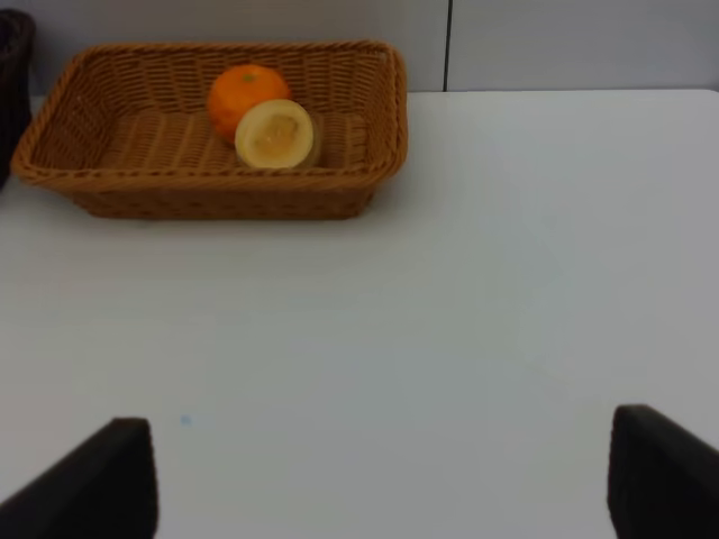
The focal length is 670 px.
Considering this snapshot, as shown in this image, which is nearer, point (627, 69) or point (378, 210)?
point (378, 210)

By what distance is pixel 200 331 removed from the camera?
1.505 feet

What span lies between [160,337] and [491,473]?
9.11 inches

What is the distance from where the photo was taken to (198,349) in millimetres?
448

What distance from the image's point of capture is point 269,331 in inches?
17.94

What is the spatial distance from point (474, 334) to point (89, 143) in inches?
14.15

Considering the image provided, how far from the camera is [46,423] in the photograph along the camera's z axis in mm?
413

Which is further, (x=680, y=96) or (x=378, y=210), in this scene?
(x=680, y=96)

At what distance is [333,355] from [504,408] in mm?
113

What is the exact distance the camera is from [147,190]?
477 millimetres

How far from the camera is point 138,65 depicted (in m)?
0.604

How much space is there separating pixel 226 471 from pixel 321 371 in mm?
85

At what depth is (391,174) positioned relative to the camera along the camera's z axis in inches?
18.73

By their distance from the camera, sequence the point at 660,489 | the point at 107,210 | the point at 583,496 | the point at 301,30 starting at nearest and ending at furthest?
the point at 660,489 < the point at 583,496 < the point at 107,210 < the point at 301,30

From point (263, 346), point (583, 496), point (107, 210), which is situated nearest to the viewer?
point (583, 496)

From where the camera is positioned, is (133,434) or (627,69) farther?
(627,69)

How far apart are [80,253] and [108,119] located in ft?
0.501

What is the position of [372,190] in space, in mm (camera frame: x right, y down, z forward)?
(10, -61, 494)

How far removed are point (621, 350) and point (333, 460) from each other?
0.645 ft

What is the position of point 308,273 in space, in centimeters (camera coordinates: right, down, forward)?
(-3.7, -0.1, 49.3)

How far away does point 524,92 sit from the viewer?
648 millimetres

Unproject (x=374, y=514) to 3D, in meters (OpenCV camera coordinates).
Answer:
(0.009, 0.129, 0.365)

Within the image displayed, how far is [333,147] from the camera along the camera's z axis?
58.3 cm
